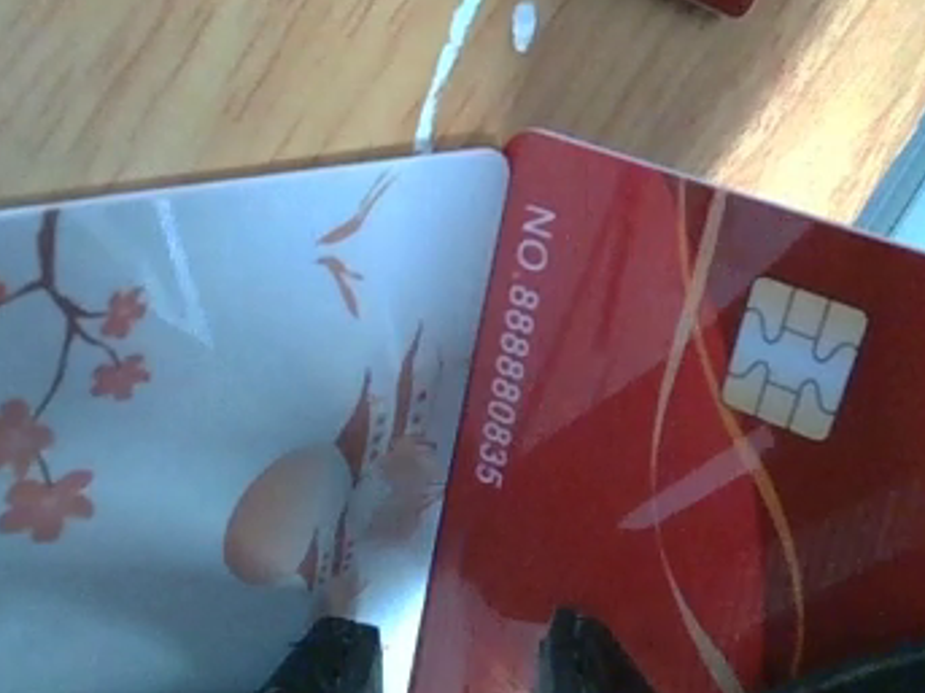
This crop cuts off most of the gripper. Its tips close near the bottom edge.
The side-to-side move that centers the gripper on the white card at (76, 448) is 24 mm left.
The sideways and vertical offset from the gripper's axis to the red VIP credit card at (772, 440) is 24 mm right and 27 mm up.
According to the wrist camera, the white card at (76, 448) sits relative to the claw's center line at 35 mm up.
